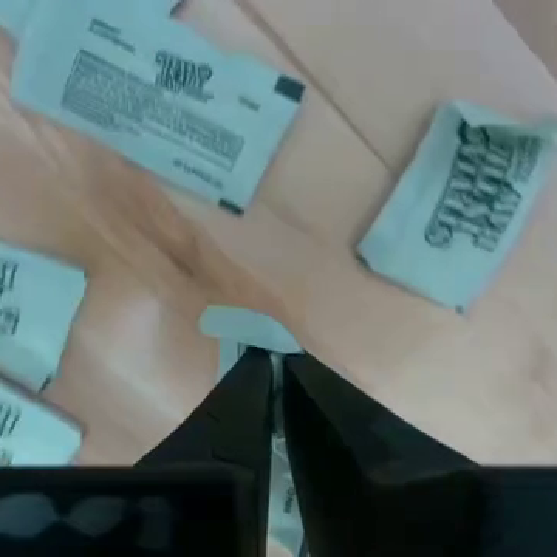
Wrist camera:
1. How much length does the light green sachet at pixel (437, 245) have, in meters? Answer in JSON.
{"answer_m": 0.048}
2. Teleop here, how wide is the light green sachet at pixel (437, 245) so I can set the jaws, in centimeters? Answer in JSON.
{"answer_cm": 3.4}
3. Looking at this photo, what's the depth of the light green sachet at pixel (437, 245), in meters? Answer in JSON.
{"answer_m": 0.126}
